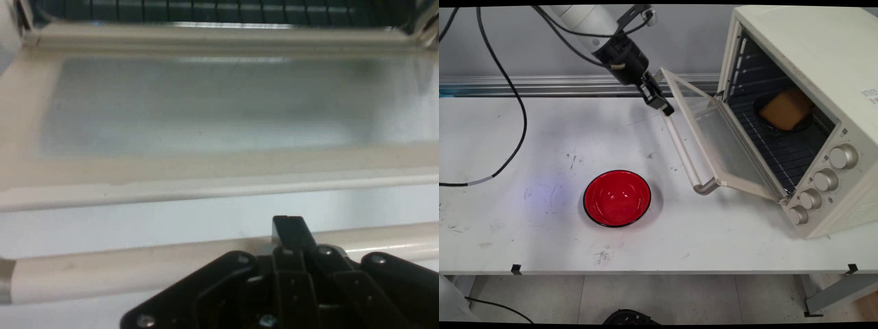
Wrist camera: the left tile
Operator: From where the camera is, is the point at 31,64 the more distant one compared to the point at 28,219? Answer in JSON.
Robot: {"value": true}
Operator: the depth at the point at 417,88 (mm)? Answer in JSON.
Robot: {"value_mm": 491}
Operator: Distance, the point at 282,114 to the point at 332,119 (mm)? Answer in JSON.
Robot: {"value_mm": 56}
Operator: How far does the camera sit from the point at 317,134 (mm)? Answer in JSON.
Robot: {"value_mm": 439}
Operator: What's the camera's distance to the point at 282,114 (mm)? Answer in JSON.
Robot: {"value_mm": 441}
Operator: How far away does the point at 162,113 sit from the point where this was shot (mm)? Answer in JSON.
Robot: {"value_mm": 416}
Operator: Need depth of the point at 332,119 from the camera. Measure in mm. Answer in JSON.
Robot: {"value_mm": 451}
